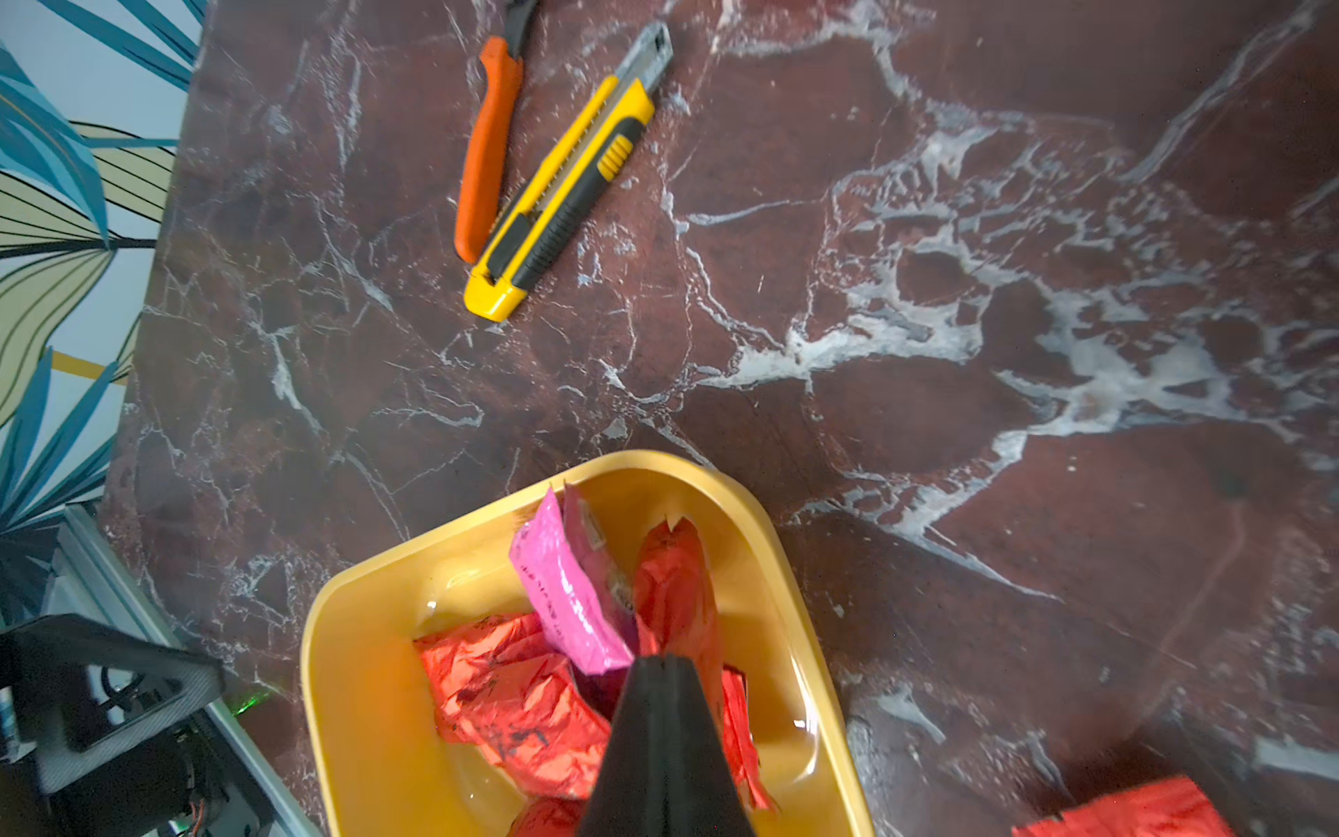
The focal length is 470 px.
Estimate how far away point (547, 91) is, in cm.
25.5
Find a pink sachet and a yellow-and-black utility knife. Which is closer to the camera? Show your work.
Pink sachet: pixel (574, 582), depth ≈ 15.0 cm
Yellow-and-black utility knife: pixel (541, 216), depth ≈ 23.4 cm
Depths: 15.0 < 23.4
Closer: pink sachet
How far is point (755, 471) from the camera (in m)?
0.210
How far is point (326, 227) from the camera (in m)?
0.329
